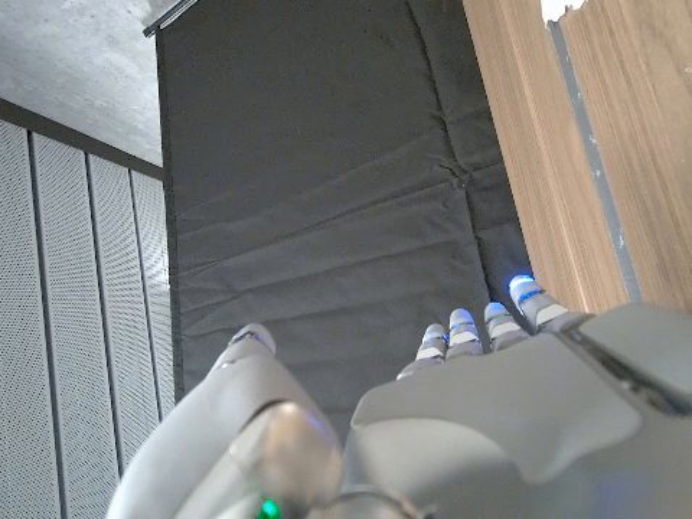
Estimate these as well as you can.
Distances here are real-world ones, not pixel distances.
The distance from point column 67, row 156 to point column 118, row 55 is 51 cm.
Between point column 69, row 254 and point column 355, row 72, the lens is nearest to point column 355, row 72.
In camera coordinates, point column 67, row 156 has a depth of 145 cm.
